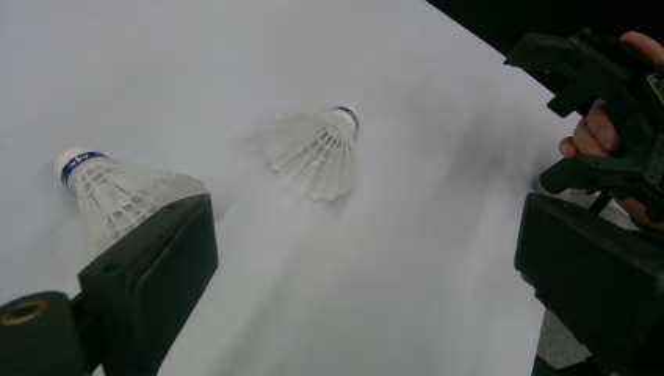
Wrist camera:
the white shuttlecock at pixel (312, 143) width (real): 2.6 inches
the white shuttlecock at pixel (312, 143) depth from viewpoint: 10.4 inches
